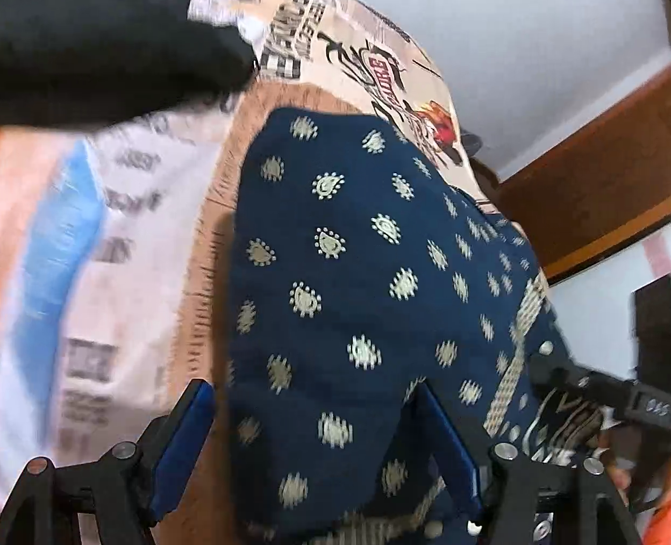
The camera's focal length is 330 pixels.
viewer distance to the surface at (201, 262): 0.164 m
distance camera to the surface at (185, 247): 0.163 m
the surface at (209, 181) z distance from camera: 0.189 m
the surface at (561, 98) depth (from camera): 1.423 m
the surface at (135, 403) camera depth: 0.116 m
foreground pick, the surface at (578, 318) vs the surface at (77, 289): The surface at (77, 289)
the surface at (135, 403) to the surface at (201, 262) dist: 0.080 m
